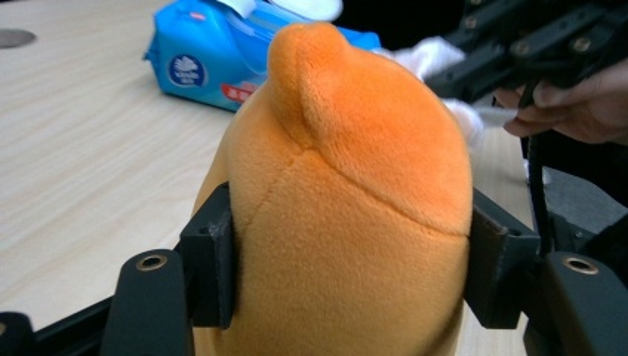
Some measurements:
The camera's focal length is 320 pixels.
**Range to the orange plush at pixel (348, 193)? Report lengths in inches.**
Around 2.6 inches

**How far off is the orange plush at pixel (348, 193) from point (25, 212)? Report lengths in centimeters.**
Around 21.1 centimeters

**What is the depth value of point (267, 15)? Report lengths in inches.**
Around 11.8 inches

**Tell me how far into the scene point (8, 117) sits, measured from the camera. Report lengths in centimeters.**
Around 23.7 centimeters

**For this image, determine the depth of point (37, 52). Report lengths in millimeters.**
Around 308 millimeters

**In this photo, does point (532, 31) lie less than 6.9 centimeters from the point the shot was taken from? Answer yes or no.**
No

